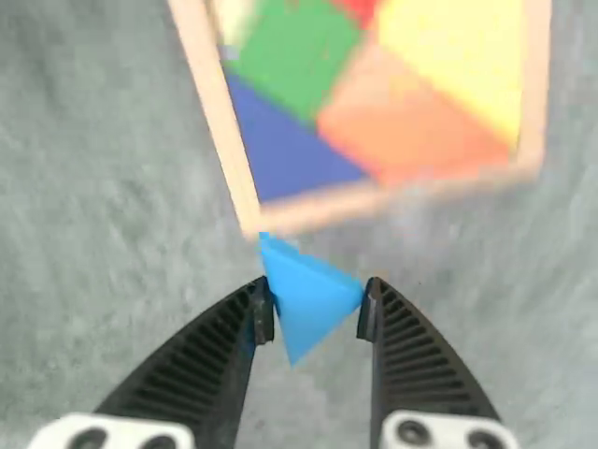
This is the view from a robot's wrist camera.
Prompt: depth of the spot at 302,359
[1] 30.9 cm [2] 21.4 cm
Response: 2

Prompt: How much distance separates the camera from the spot at 291,26?
[1] 8.5 cm [2] 14.2 cm [3] 5.2 cm
Response: 2

Prompt: I'd like the distance from the camera to the spot at 220,234.
[1] 11.7 cm [2] 18.0 cm
Response: 2

Prompt: Estimate depth: the spot at 433,141.
[1] 4.3 cm [2] 16.2 cm [3] 2.2 cm [4] 8.4 cm
Response: 2

